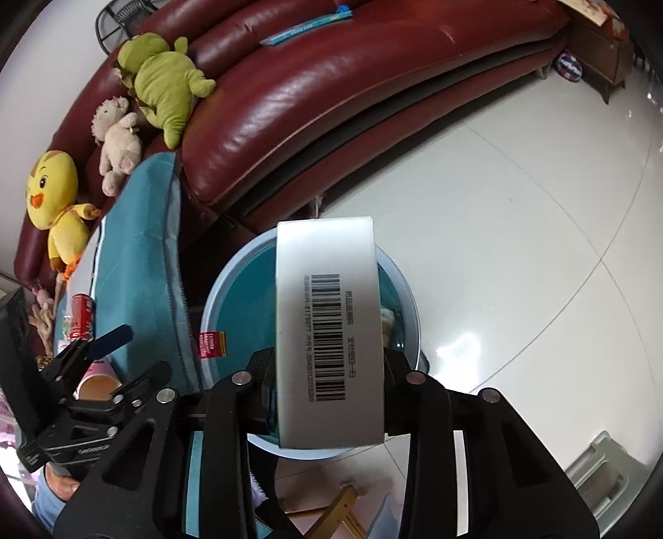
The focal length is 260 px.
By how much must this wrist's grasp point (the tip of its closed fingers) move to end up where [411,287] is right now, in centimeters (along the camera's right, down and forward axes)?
(21.1, 1.2, 49.1)

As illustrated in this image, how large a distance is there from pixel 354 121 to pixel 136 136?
0.748 metres

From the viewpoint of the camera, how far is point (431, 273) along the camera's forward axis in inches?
24.05

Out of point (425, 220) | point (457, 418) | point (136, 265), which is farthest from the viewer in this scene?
point (425, 220)

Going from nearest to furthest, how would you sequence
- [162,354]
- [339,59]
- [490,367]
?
[162,354] → [339,59] → [490,367]

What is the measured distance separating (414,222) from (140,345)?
2.212 ft

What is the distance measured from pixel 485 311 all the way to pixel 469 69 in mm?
666

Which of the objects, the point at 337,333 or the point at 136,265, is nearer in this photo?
the point at 337,333

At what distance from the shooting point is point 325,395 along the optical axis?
7.4 centimetres

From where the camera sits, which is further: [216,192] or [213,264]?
[213,264]

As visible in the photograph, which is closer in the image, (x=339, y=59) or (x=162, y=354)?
(x=162, y=354)

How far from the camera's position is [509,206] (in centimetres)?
57.2

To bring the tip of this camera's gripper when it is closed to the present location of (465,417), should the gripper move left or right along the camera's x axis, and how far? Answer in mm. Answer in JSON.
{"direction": "right", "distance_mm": 42}

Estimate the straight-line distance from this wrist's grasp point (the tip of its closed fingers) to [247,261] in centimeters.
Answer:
18.2

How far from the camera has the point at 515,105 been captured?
64.3 centimetres

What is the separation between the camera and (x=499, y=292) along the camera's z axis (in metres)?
0.524

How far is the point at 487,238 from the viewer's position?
576mm

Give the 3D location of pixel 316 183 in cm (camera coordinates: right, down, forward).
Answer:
(-2.8, -21.6, 62.9)

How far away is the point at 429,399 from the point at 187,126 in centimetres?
78.5

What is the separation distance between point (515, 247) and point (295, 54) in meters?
0.744

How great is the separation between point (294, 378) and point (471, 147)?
34.55 inches

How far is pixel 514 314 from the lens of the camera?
0.492m

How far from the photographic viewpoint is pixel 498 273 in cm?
53.9

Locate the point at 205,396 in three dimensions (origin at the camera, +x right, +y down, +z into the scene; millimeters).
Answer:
(-40, 42, 68)

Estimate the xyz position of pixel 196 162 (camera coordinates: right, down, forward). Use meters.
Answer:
(-0.285, -0.227, 0.467)

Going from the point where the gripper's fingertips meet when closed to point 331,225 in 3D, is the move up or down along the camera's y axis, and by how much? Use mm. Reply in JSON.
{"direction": "up", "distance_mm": 51}

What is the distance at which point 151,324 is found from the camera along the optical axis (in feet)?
0.795
